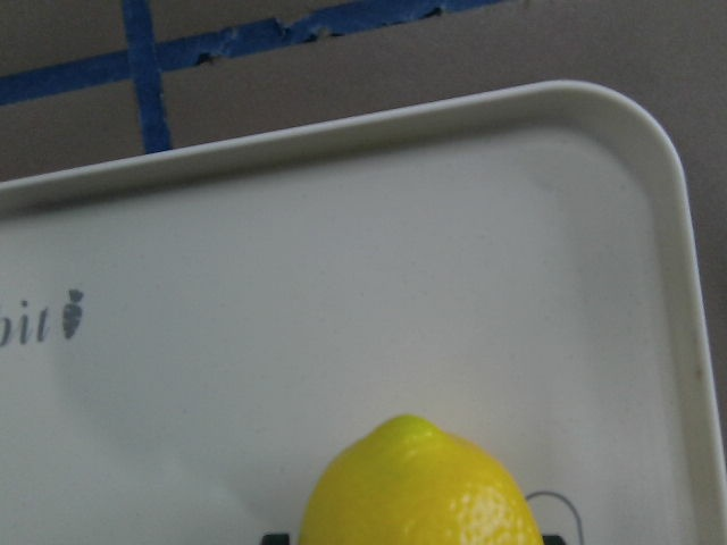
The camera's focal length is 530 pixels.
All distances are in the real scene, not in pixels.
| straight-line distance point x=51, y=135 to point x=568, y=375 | 189 millimetres |
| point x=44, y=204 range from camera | 179 millimetres |
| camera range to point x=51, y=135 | 181 millimetres |
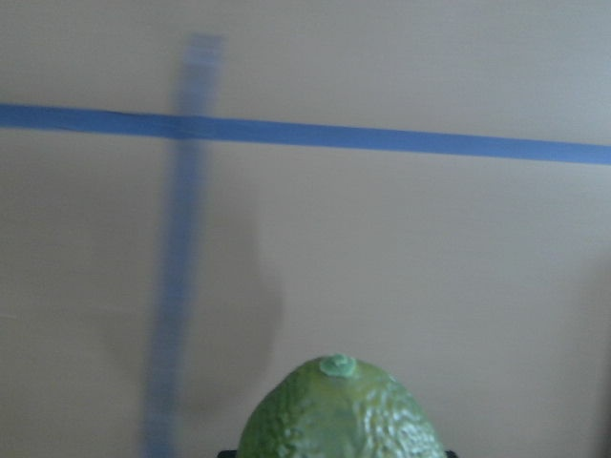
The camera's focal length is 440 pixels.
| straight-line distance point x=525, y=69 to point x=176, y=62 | 170 millimetres |
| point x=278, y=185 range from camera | 204 millimetres |
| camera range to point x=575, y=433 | 253 millimetres |
